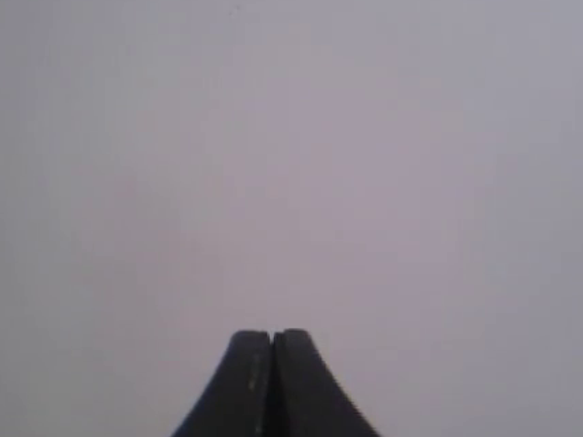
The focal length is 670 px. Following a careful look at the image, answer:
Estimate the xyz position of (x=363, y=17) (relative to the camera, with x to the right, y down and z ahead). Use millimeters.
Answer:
(59, -167, 555)

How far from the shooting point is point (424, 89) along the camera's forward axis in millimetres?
568

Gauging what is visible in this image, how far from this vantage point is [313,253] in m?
0.62

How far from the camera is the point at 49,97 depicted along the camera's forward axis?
1.958 feet

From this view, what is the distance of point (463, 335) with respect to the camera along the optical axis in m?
0.64

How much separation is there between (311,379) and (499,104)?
513mm

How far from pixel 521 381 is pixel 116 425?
1.336 ft

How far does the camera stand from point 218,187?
24.01 inches

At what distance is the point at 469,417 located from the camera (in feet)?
2.17

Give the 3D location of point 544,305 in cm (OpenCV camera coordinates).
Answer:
(22.6, 7.8, 62.0)

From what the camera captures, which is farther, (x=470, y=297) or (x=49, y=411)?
(x=49, y=411)

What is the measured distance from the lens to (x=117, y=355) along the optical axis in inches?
26.64

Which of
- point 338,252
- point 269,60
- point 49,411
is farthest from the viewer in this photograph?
point 49,411

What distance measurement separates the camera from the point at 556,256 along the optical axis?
1.981ft

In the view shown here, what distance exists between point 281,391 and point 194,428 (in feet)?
0.05

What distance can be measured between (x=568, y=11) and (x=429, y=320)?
0.29 m

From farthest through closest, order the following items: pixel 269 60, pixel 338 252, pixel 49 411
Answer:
pixel 49 411 > pixel 338 252 > pixel 269 60

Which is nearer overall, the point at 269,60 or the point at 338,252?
the point at 269,60

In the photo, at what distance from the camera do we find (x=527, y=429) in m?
0.66

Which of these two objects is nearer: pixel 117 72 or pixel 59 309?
pixel 117 72

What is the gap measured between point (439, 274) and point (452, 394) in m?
0.12

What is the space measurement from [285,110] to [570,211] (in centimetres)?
25.9

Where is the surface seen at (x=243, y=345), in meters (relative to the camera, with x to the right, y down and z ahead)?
(-0.008, 0.020, 0.108)
